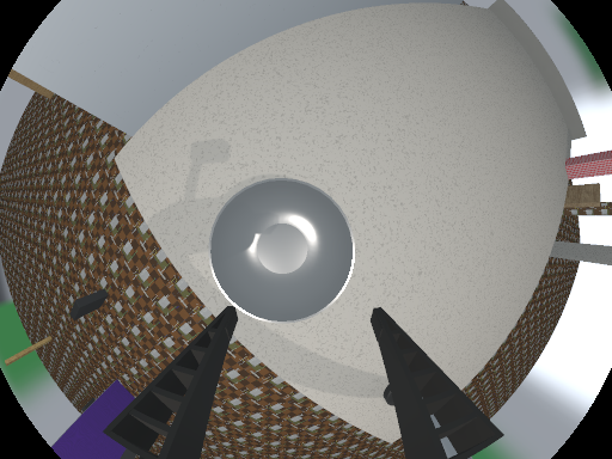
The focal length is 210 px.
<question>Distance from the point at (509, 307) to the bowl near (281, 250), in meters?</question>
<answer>0.644 meters</answer>
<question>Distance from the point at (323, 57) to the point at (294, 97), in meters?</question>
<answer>0.114 meters</answer>
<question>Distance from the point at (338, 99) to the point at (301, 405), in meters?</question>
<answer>1.610 meters</answer>
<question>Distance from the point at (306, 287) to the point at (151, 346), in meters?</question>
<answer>1.413 meters</answer>
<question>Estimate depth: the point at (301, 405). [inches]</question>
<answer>41.9 inches</answer>
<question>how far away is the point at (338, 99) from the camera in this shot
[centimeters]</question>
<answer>30.0 centimeters</answer>
